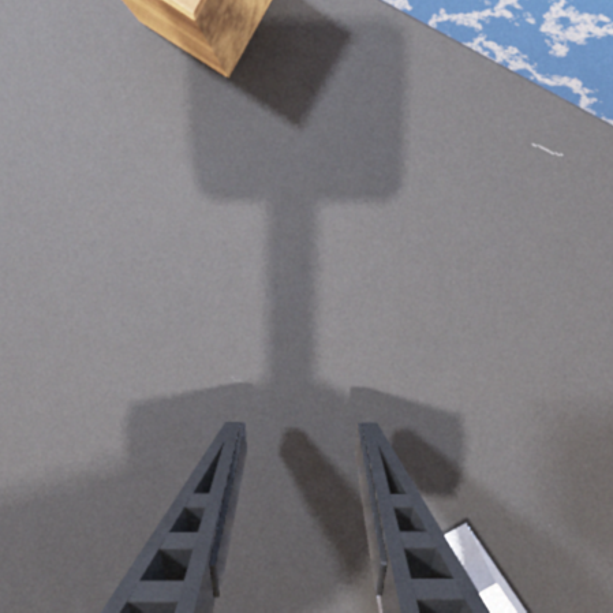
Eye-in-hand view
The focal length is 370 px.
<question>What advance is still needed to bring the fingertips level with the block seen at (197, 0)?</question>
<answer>Approx. 2.1 cm</answer>
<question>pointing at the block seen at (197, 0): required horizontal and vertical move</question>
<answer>Left 2.4 cm, then up 11.9 cm</answer>
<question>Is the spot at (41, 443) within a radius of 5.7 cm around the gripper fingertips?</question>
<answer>No</answer>
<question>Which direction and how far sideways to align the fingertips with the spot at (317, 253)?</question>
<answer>Right 0.6 cm</answer>
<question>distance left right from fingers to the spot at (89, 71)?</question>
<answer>Left 7.1 cm</answer>
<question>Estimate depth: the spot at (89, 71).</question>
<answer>Approx. 12.5 cm</answer>
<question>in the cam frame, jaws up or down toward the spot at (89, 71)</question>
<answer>Up</answer>
